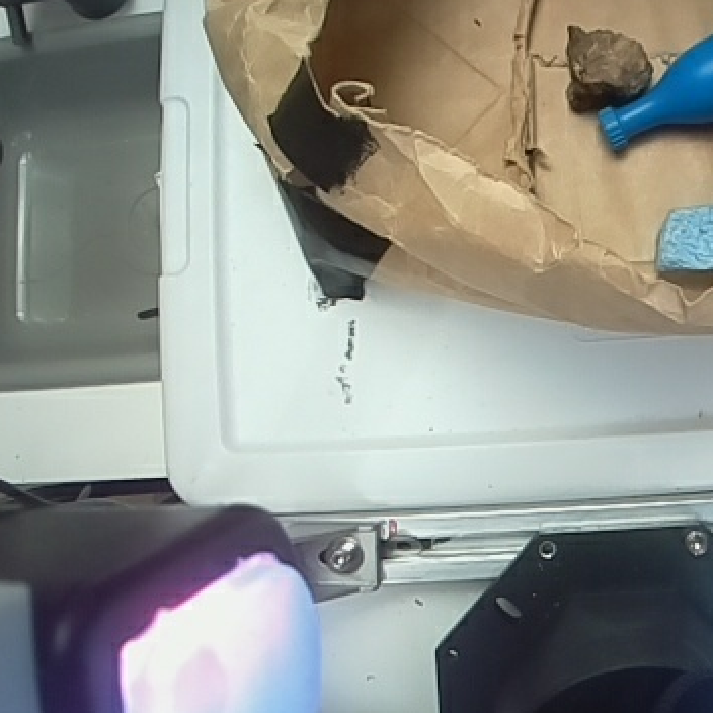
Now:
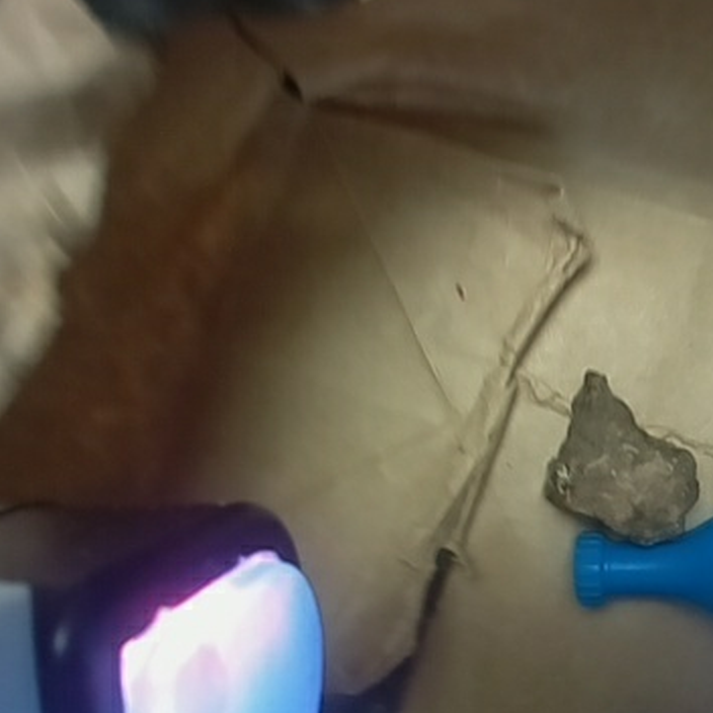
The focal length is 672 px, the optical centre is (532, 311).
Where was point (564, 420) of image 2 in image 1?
[565, 69]
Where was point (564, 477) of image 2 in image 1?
[578, 67]
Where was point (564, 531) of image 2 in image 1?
[589, 121]
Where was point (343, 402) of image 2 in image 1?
[433, 108]
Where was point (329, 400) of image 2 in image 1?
[424, 111]
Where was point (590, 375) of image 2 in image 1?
[571, 29]
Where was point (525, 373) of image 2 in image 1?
[533, 52]
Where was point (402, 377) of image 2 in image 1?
[462, 82]
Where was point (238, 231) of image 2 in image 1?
[328, 38]
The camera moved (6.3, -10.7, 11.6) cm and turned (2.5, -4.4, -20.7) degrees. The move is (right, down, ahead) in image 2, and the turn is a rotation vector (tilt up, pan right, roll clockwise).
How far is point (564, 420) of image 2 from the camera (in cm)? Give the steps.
Same point in image 1: (565, 69)
Lens distortion: small
With the camera's turn undone = (565, 69) rotated by (-2.5, 4.4, 20.7) degrees = (693, 135)
Parallax in y = 135 − 420 = -285 px
Pixels from centre = 135 − 311 = -176 px
Depth = (focal length × move down − pixels from centre × move ahead) / parallax = (672 × (-10.7) − (-176) × 11.6) / (-285) = (-7190.4 − (-2041.6)) / (-285) = -5148.8 / (-285) = 18.1 cm
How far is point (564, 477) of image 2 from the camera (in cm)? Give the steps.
Same point in image 1: (578, 67)
Lens distortion: small
With the camera's turn undone = (578, 67) rotated by (-2.5, 4.4, 20.7) degrees = (706, 137)
Parallax in y = 137 − 477 = -340 px
Pixels from centre = 137 − 311 = -174 px
Depth = (focal length × move down − pixels from centre × move ahead) / parallax = (672 × (-10.7) − (-174) × 11.6) / (-340) = (-7190.4 − (-2018.4)) / (-340) = -5172 / (-340) = 15.2 cm
